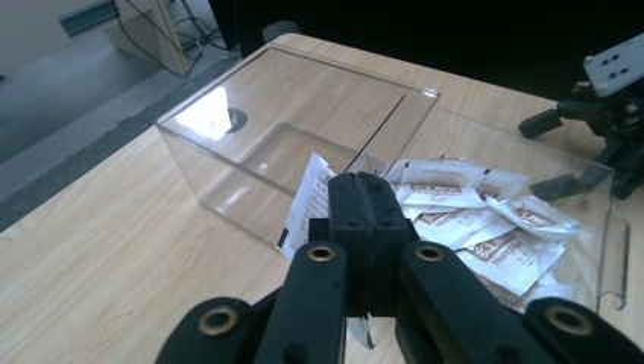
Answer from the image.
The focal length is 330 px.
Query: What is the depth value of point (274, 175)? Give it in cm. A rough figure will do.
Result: The depth is 37 cm.
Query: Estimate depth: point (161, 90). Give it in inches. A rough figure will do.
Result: It's roughly 59 in from the lens.
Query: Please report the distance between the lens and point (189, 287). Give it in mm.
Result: Point (189, 287) sits about 290 mm away.
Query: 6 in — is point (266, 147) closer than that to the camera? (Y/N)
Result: N
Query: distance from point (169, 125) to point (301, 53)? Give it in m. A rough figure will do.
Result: About 0.14 m.
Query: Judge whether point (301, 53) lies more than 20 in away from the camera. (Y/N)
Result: N
